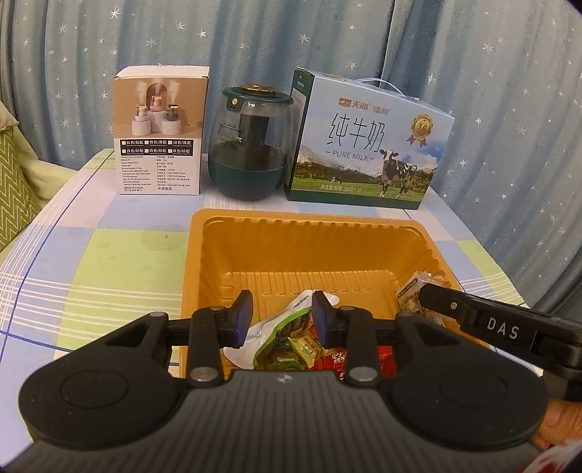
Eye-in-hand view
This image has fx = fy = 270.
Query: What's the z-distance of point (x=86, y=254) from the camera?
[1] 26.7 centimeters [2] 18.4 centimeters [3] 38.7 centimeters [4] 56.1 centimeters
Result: 1
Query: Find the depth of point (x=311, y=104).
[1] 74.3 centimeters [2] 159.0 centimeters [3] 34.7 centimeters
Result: 3
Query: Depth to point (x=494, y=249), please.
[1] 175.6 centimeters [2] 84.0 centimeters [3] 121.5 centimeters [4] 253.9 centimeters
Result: 2
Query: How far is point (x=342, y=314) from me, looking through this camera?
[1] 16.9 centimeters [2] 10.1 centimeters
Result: 2
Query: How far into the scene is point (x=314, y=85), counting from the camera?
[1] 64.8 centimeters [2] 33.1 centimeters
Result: 2
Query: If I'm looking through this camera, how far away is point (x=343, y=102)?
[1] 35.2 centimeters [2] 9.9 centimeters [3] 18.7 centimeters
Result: 1
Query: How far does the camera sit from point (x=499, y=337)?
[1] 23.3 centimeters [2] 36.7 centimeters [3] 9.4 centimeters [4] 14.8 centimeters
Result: 3
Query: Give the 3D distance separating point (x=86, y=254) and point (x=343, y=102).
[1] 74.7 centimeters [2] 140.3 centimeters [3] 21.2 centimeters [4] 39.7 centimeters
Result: 4
